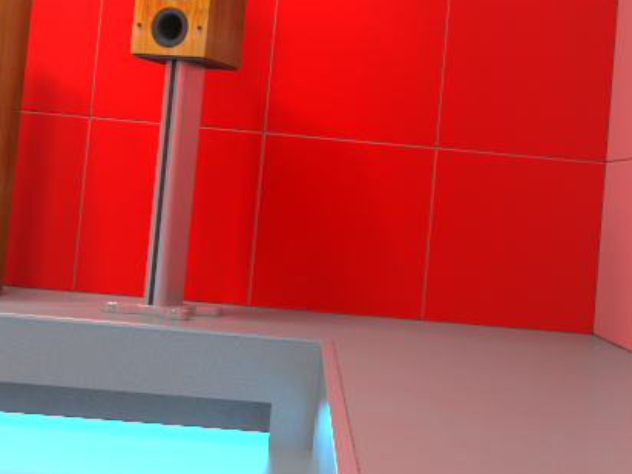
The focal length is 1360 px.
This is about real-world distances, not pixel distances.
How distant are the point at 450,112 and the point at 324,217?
473mm

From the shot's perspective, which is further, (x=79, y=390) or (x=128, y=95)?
(x=128, y=95)

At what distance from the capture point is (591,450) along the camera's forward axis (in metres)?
1.93

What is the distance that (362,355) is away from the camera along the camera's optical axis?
291 cm

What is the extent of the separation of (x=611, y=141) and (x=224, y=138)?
3.66 ft

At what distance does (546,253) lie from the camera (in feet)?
12.9

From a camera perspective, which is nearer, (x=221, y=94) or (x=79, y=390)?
(x=79, y=390)

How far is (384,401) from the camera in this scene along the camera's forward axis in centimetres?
225

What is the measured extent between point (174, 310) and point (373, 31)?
109cm

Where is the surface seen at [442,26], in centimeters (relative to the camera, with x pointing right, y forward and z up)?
(37, 392, 61)

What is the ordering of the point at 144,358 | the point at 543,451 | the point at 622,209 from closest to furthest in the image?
the point at 543,451
the point at 144,358
the point at 622,209

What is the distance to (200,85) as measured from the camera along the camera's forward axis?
11.5 feet

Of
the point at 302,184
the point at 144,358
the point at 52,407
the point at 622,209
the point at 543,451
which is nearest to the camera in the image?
the point at 543,451

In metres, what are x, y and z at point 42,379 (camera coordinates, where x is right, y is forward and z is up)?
(-0.62, 3.14, -0.32)

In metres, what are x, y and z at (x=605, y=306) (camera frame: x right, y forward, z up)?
(0.81, 3.81, -0.19)

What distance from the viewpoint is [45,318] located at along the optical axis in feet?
10.3

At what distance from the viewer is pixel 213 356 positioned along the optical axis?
3.15 m

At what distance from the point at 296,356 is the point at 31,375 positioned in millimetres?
599

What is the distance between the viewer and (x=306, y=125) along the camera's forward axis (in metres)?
3.92

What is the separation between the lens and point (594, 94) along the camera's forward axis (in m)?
3.93

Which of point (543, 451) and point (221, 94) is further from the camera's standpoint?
point (221, 94)

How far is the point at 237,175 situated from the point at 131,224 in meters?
0.33

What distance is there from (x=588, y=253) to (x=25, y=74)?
5.59ft
